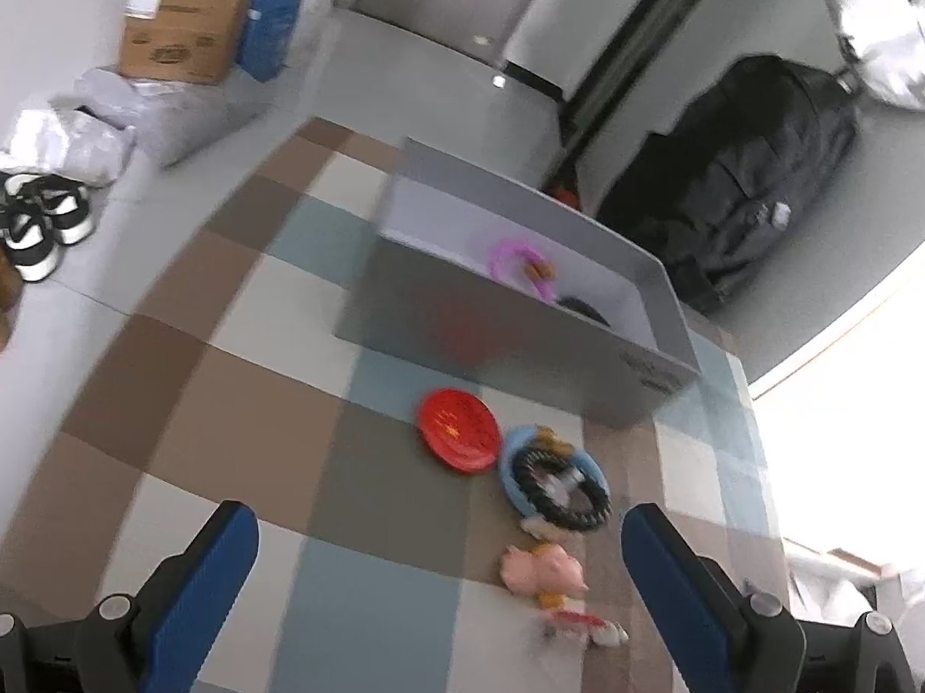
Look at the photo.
Centring the black backpack at pixel (763, 172) horizontally in the photo means moving it to the left.
Pushing the black backpack at pixel (763, 172) to the pink pig charm moves it, in depth from the camera, closer
To reach the black backpack at pixel (763, 172), the grey box at pixel (514, 334) would have to move horizontally in the image, toward the right.
The answer for where the pink pig charm is vertically in the image relative to the red round badge is down.
